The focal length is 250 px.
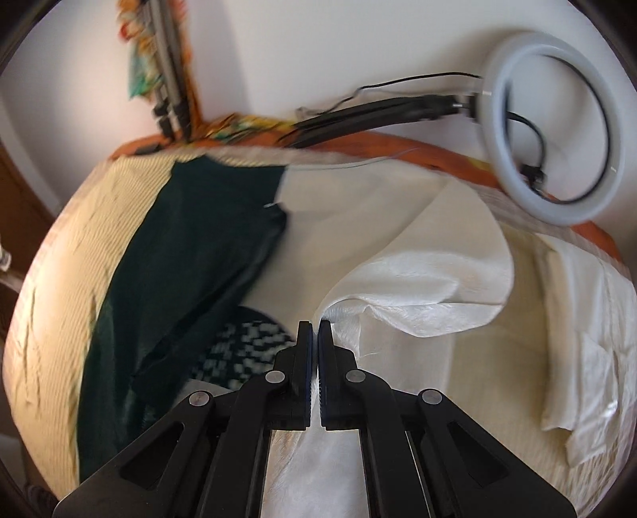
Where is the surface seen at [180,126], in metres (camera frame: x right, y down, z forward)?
(-0.193, -0.202, 0.276)

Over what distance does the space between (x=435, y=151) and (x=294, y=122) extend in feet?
0.630

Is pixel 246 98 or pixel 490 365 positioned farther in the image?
pixel 246 98

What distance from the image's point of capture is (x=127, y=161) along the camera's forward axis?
0.947 ft

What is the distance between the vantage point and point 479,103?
16.6 cm

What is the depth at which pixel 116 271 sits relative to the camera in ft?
0.575

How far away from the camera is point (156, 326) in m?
0.151

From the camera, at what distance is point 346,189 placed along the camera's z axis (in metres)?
0.205

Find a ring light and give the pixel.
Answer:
(553, 132)

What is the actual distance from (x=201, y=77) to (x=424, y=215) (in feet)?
1.154

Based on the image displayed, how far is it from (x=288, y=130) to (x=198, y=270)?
220 millimetres

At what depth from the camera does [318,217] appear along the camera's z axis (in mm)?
191

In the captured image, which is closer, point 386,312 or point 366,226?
point 386,312

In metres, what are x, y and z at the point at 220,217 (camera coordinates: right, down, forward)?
(-0.080, -0.041, 0.197)

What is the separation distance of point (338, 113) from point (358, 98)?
0.154 feet

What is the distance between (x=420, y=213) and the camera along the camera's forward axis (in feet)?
0.590

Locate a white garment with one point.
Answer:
(589, 359)

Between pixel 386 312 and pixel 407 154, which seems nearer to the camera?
pixel 386 312

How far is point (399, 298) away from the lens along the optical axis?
12.2 centimetres
